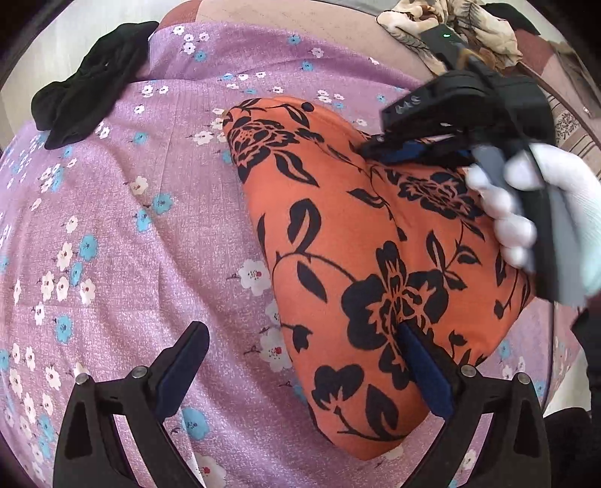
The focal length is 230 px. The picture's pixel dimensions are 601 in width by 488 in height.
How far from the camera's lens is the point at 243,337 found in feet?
0.425

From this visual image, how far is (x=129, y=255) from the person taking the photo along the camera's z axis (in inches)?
5.37

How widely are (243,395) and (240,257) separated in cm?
9.0

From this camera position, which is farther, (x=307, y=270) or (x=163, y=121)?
(x=163, y=121)

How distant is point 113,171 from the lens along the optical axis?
0.549 feet

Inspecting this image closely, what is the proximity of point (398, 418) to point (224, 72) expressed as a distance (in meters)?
0.492

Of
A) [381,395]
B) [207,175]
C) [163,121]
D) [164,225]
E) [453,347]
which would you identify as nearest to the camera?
[381,395]

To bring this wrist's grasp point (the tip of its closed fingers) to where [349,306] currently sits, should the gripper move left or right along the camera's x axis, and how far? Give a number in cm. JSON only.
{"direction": "right", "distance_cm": 2.0}

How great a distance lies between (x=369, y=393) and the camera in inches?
2.99

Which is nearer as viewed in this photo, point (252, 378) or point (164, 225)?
point (252, 378)

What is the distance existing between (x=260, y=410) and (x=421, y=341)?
89 millimetres

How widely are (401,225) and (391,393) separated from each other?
0.322ft

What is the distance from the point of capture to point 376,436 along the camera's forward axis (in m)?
0.069

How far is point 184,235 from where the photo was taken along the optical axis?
0.506ft

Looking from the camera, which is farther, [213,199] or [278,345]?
[213,199]

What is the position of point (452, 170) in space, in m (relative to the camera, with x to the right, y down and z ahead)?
(0.126, -0.072, 0.150)

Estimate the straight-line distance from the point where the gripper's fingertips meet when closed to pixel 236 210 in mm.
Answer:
97

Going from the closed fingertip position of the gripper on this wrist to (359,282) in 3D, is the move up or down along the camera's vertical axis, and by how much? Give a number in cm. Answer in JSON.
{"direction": "up", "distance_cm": 2.5}

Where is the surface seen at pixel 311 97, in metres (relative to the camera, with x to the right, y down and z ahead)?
(0.020, -0.257, 0.302)

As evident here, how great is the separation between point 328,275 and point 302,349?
0.033 meters

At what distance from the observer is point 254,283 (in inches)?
5.80

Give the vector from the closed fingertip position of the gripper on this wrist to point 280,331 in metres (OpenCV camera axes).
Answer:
(-0.011, 0.010, 0.004)

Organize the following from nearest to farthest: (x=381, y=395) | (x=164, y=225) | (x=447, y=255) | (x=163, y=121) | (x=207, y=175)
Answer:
1. (x=381, y=395)
2. (x=447, y=255)
3. (x=164, y=225)
4. (x=207, y=175)
5. (x=163, y=121)

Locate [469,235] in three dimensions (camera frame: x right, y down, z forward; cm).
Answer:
(11.9, -1.5, 12.8)

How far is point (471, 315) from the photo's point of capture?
0.106 meters

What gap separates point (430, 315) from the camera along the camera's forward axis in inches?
4.32

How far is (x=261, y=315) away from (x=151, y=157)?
0.198m
